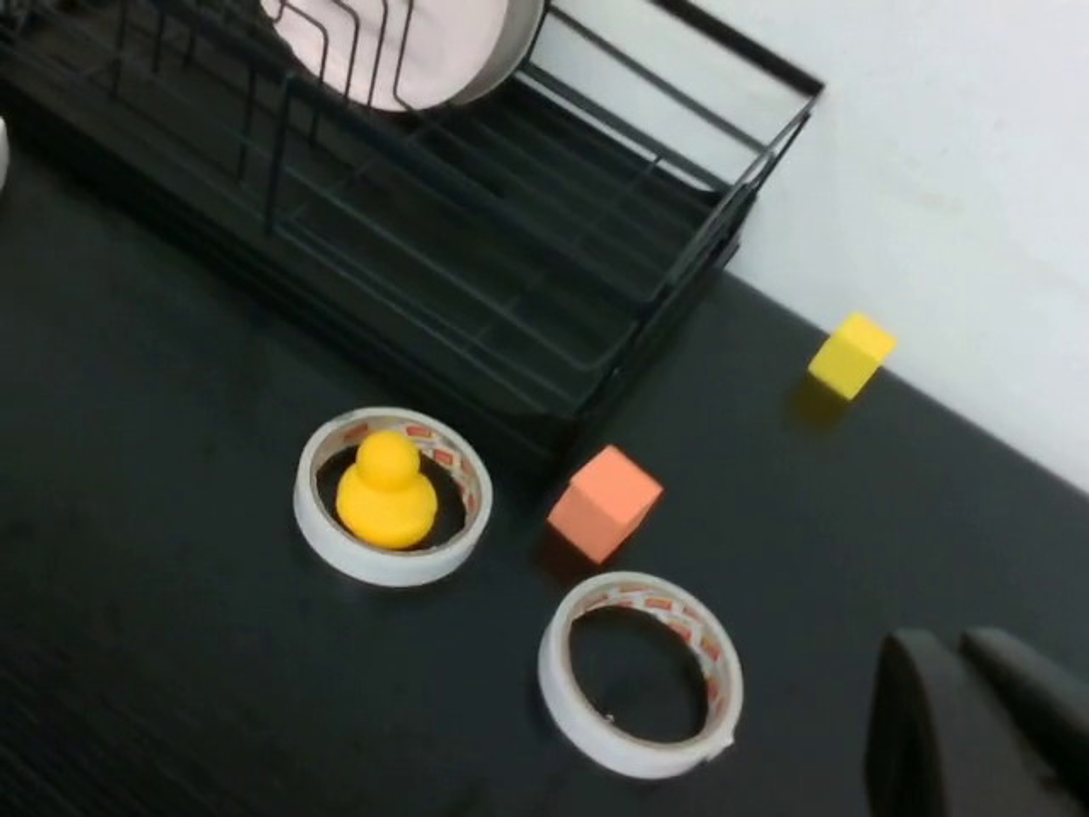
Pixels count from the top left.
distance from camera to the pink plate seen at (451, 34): 26 in
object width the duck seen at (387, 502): 2 in
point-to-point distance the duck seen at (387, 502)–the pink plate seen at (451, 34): 13 in
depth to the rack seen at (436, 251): 26 in
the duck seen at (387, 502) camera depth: 20 in
